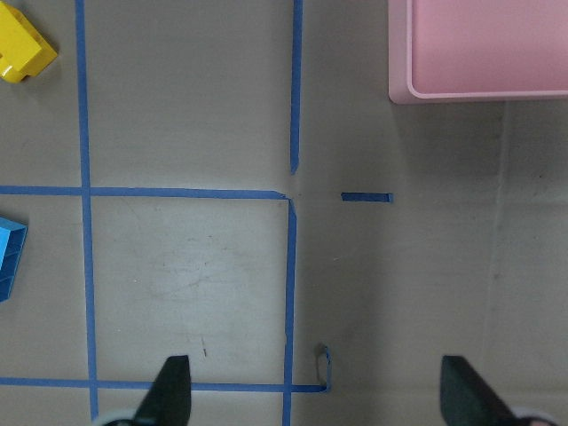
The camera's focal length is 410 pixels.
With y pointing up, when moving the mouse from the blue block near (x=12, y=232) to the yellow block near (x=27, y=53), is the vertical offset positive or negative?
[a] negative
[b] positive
[b] positive

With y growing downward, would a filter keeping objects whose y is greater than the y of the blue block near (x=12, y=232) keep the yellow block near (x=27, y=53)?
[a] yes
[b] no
[b] no

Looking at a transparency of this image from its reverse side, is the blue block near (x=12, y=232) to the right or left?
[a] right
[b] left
[a] right

